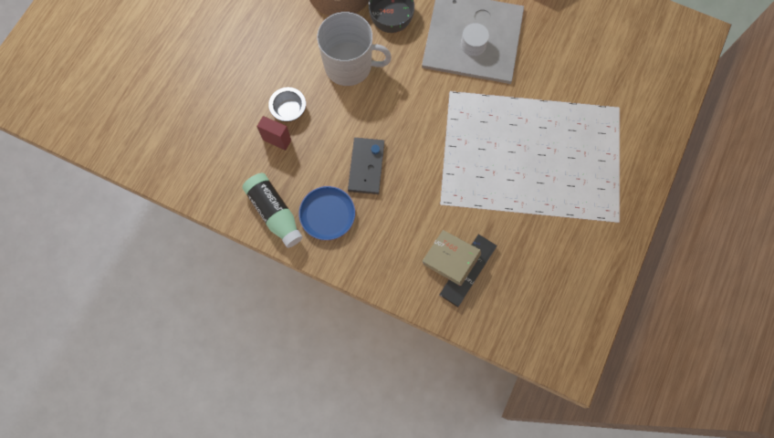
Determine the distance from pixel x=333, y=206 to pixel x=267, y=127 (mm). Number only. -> 168
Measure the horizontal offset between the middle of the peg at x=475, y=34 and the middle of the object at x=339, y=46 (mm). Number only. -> 226
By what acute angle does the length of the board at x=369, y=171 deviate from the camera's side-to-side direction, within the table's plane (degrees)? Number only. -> 84
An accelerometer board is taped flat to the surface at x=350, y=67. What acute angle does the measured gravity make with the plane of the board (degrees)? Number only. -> 2
